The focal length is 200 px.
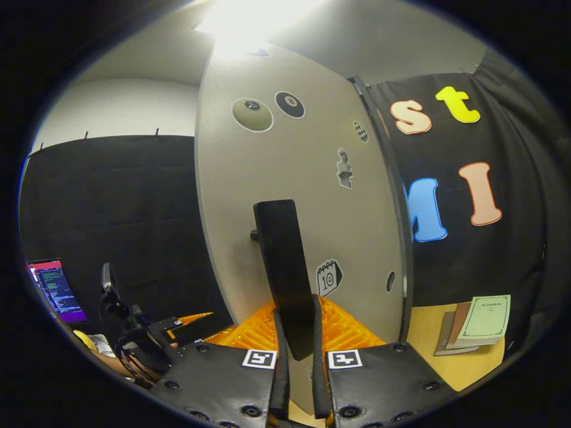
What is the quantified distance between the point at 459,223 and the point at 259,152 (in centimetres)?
76.4

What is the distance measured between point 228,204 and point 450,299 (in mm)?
881

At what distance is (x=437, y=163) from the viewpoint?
557mm

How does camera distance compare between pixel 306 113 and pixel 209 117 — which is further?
pixel 306 113

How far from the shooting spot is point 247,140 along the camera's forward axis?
0.453ft

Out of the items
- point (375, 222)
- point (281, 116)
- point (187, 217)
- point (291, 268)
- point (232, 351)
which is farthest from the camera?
point (187, 217)

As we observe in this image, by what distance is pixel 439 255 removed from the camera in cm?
54.3

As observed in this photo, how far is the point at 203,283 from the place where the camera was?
51.5 cm

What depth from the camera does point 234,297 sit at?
0.11 metres

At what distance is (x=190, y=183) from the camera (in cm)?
59.3

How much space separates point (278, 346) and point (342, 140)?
0.831 ft

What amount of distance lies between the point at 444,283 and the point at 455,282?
0.05 metres

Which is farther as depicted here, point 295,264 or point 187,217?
point 187,217

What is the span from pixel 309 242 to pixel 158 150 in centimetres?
66.1

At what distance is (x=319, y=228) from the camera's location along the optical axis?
0.552 ft

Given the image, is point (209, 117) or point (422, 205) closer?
point (209, 117)

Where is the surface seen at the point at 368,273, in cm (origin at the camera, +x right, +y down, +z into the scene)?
(10.5, 8.6, 21.5)

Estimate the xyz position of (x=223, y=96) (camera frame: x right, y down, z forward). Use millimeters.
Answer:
(-56, -115, 129)

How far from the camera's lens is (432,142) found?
1.848 feet

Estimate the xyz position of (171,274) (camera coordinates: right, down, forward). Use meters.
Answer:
(-0.349, 0.203, 0.472)

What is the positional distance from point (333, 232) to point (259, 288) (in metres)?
0.10

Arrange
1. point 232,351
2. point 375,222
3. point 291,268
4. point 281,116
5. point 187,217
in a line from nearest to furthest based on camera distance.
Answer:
point 232,351
point 291,268
point 281,116
point 375,222
point 187,217

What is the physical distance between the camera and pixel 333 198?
190mm
